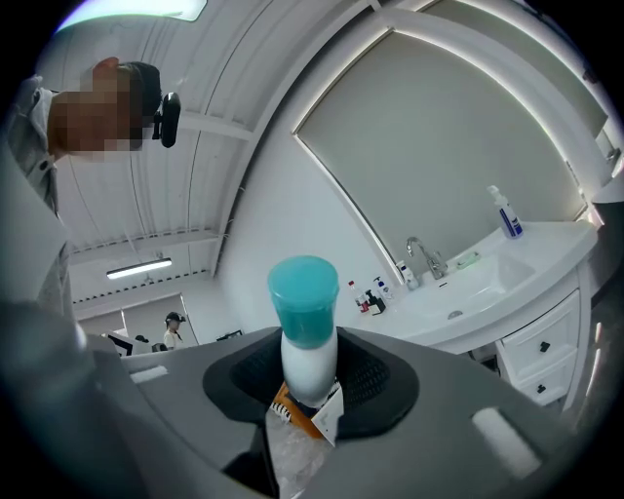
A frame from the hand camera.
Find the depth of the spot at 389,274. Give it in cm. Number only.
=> 85.8
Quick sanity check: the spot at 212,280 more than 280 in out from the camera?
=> No
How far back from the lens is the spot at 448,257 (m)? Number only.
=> 0.714
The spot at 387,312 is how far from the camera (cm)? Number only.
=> 66.6
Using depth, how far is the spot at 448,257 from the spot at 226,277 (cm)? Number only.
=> 341.9
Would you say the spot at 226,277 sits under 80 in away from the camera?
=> No
